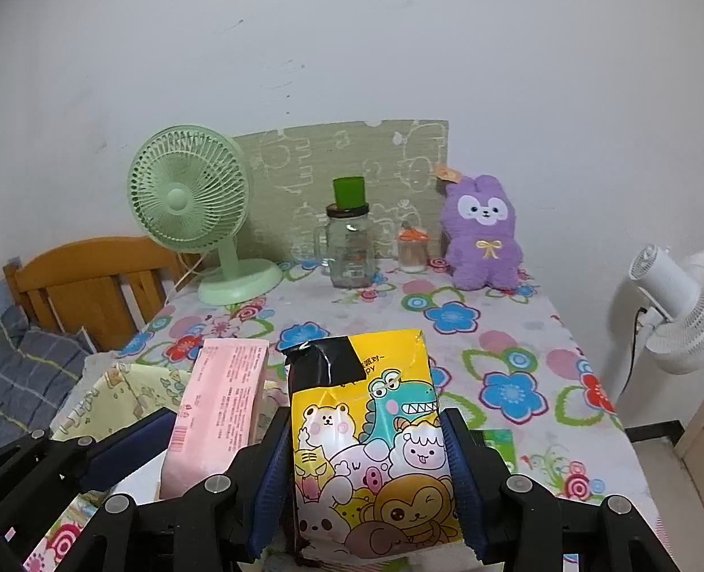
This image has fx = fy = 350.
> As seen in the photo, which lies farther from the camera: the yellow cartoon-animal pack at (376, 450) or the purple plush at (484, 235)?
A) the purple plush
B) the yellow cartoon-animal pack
A
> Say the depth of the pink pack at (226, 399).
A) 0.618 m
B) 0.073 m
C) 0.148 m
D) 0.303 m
C
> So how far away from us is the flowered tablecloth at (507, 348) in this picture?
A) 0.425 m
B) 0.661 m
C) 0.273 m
A
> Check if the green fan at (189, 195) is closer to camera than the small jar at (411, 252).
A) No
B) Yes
B
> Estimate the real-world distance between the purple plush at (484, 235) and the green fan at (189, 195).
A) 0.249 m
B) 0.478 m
B
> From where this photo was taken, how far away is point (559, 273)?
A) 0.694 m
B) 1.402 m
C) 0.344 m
A
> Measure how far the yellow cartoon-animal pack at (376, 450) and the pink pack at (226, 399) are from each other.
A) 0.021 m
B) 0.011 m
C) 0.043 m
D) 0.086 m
D
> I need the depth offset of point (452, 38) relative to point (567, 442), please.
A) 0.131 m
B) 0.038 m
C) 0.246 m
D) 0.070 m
C
